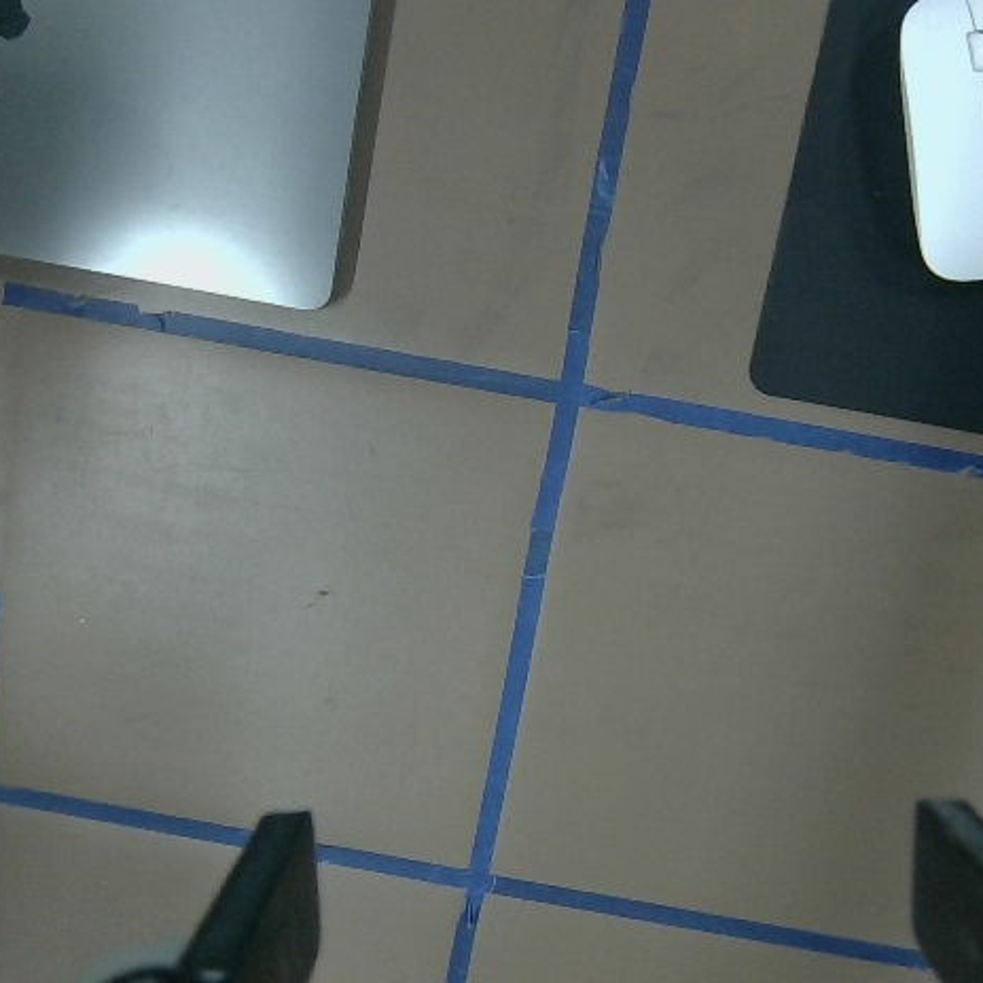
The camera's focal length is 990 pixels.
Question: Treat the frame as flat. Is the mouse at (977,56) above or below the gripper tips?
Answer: above

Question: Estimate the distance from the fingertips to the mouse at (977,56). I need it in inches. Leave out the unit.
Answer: 13.5

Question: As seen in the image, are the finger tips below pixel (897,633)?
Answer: yes

